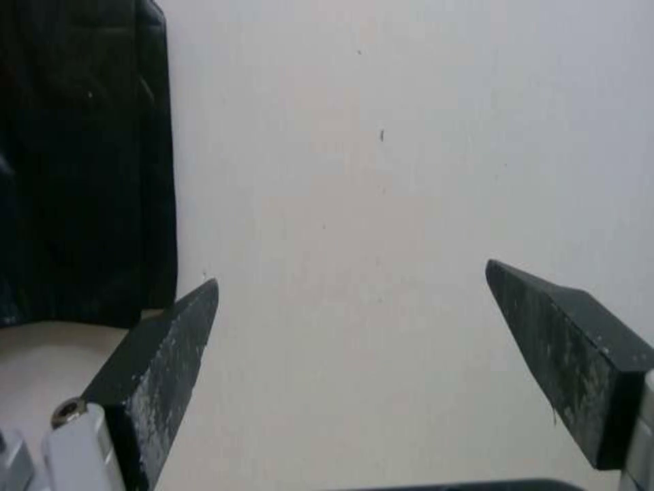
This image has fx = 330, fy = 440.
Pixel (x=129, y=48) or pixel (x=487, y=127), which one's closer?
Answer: Pixel (x=129, y=48)
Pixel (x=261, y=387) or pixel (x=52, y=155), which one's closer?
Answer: Pixel (x=52, y=155)
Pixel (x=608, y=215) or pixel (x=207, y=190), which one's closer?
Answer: Pixel (x=207, y=190)
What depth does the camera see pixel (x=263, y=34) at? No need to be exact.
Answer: 405 mm
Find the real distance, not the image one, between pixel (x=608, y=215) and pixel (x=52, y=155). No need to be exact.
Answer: 779 mm
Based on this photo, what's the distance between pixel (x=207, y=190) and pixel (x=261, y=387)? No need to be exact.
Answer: 215 mm
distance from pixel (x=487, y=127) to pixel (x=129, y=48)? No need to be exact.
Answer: 459 mm
